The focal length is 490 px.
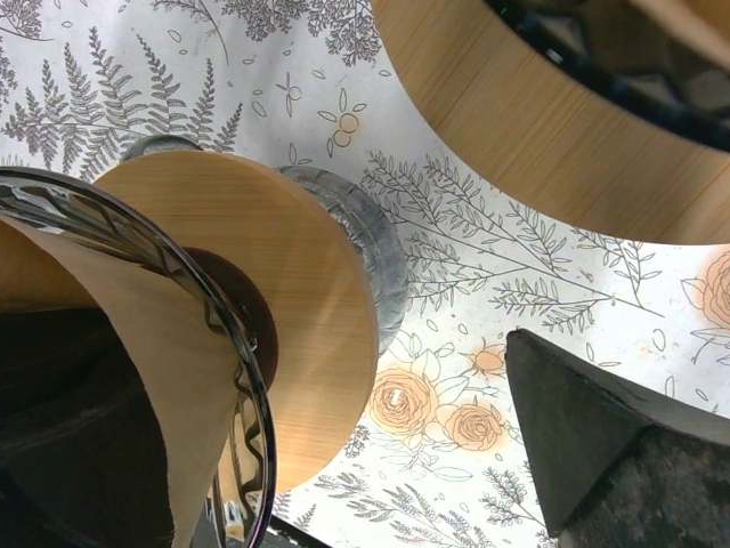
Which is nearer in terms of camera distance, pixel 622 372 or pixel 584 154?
pixel 584 154

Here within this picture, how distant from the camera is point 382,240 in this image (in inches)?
9.37

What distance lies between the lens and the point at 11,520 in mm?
61

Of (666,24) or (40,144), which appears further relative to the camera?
(40,144)

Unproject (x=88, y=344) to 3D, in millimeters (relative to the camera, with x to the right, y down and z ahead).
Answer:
(-61, 15, 108)

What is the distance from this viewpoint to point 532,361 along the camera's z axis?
0.125 meters

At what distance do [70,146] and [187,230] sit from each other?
185mm

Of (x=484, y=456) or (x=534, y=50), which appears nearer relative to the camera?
(x=534, y=50)

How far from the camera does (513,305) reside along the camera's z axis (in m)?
0.239

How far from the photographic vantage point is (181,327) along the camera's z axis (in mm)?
97

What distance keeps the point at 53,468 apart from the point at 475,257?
0.199m

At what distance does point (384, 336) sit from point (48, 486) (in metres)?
0.188

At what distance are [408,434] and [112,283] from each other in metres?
0.209

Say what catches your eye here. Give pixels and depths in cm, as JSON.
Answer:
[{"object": "round wooden collar", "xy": [301, 284], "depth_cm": 14.7}]

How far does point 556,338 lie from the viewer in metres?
0.237

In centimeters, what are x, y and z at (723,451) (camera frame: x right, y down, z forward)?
(4.3, 2.1, 5.8)

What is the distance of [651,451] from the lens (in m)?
0.072

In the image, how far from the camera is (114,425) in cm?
8.5
